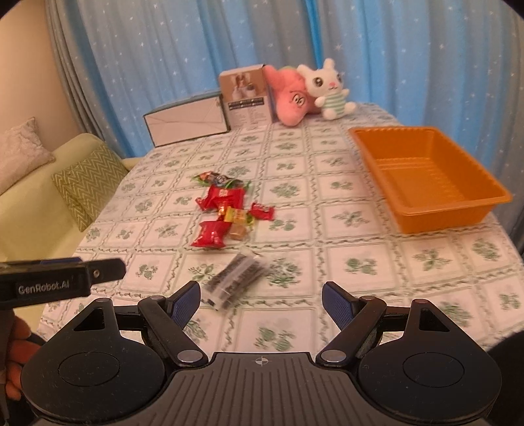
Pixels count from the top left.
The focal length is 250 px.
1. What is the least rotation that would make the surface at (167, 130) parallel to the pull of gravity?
around 4°
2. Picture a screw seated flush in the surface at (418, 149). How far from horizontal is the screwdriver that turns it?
around 17°
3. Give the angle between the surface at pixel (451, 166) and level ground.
around 77°
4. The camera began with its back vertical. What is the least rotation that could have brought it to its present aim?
around 39°
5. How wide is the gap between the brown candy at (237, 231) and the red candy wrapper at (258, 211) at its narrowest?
around 2.4 centimetres
